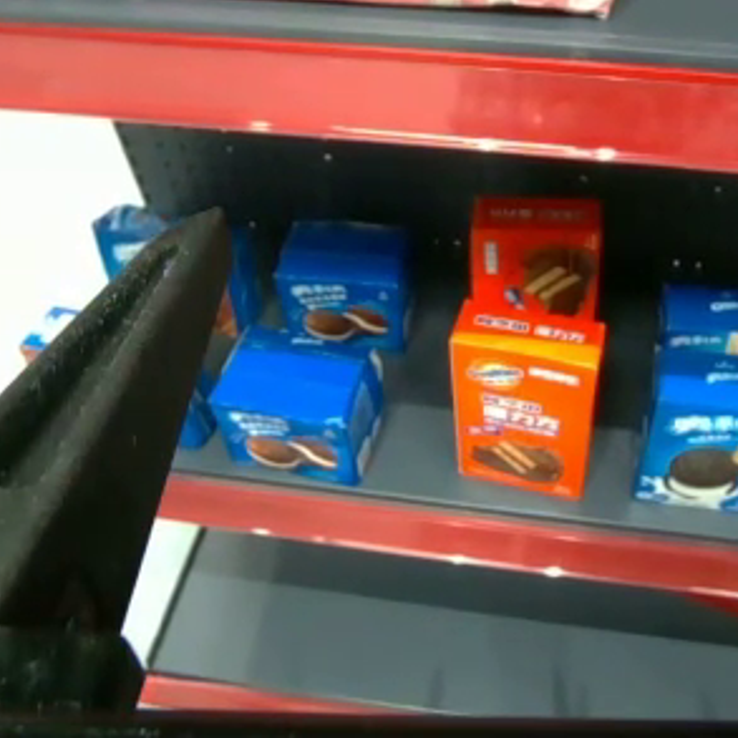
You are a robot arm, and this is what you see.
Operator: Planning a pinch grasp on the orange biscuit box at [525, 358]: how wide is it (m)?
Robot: Around 0.102 m, I'd say.
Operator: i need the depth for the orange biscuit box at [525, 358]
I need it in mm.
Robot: Roughly 565 mm from the viewpoint.
